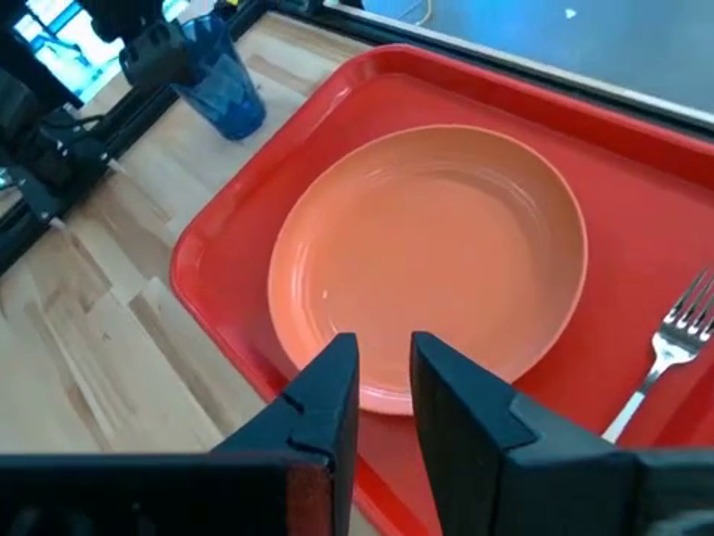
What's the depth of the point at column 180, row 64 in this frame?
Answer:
about 0.379 meters
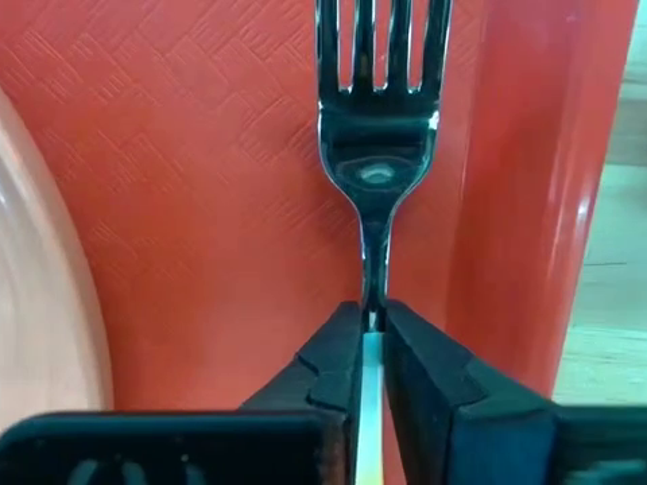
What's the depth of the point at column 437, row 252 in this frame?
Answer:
about 0.109 meters
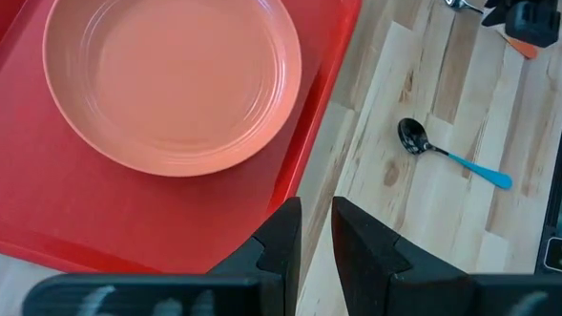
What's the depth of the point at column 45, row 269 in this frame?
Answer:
about 0.305 meters
